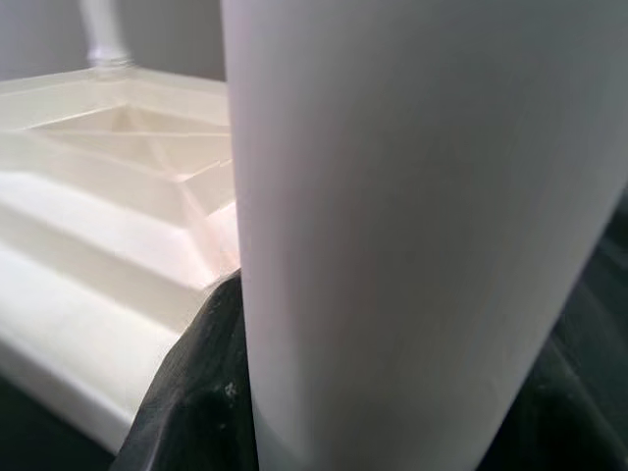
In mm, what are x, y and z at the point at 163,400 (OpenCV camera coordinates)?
(-22, 25, 57)

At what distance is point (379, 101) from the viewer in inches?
1.77

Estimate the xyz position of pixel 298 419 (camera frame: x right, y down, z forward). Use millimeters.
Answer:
(-2, 28, 58)

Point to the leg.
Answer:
(412, 225)

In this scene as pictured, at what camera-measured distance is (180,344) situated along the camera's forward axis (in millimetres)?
64

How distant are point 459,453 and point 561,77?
0.052 metres

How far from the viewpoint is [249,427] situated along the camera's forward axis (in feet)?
0.194

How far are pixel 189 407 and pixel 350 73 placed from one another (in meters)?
0.049

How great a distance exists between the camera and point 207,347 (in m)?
0.061

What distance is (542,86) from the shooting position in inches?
1.70

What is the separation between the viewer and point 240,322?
0.065m

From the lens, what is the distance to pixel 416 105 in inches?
1.74

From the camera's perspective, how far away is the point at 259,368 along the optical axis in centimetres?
5.9

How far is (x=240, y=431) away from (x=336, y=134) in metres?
0.044

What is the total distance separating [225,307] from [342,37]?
0.148ft
